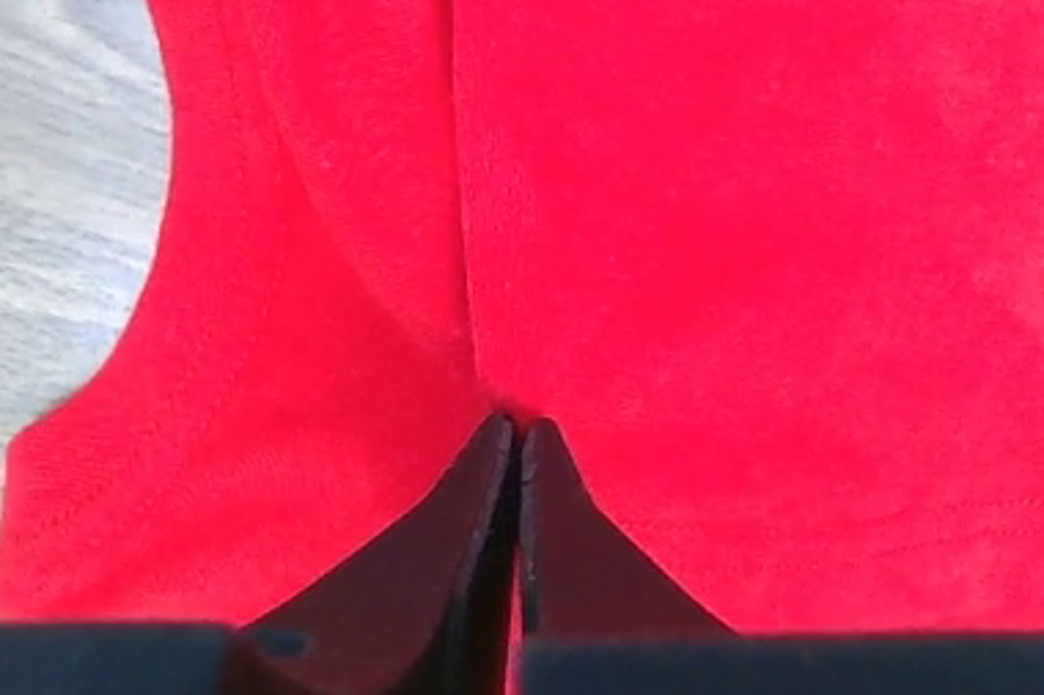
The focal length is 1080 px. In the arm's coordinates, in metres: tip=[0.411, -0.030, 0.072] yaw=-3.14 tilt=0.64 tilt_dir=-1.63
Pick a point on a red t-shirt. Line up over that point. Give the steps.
Red t-shirt: at (844, 72)
Going straight down, the gripper lands at: (515, 354)
Offset right in the picture: about 0.058 m
Offset up in the picture: about 0.048 m
Picture right, in the arm's axes = (cos(yaw), sin(yaw)) = (cos(-3.14), sin(-3.14)) = (-1.000, -0.002)
Picture up, in the arm's axes = (-sin(yaw), cos(yaw)) = (0.002, -1.000)
Move = offset right * picture right + offset up * picture up = 0.058 * (-1.000, -0.002) + 0.048 * (0.002, -1.000) = (-0.058, -0.048) m
Target = tip + move = (0.411, -0.030) + (-0.058, -0.048) = (0.353, -0.078) m
Distance to move = sqrt((-0.058)^2 + (-0.048)^2) = 0.075 m
Lined up to begin with (within 0.02 m)? 0.075 >= 0.02, so no
